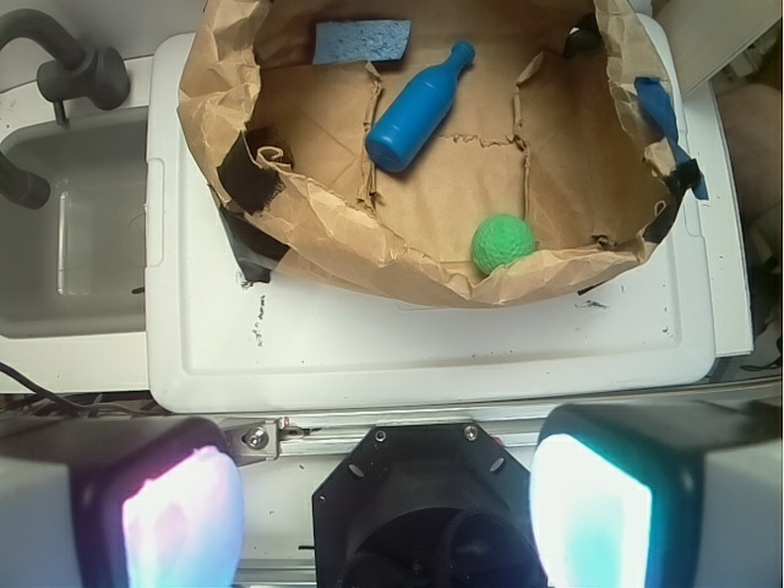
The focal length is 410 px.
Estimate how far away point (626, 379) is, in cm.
28.1
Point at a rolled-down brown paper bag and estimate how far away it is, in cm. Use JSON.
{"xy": [404, 262], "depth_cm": 16.4}
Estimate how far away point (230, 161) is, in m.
0.173
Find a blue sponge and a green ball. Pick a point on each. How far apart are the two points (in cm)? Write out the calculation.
Blue sponge: pixel (361, 41), depth ≈ 28.5 cm
Green ball: pixel (502, 243), depth ≈ 25.1 cm
Gap in the image plane ≈ 17.6 cm
Depth gap = 28.5 − 25.1 = 3.4 cm
Total distance = √(gap in the image plane² + depth gap²) = √(17.6² + 3.4²) = 17.9 cm
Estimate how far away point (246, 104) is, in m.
0.198
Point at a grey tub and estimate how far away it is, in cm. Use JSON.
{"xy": [74, 234], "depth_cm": 37.6}
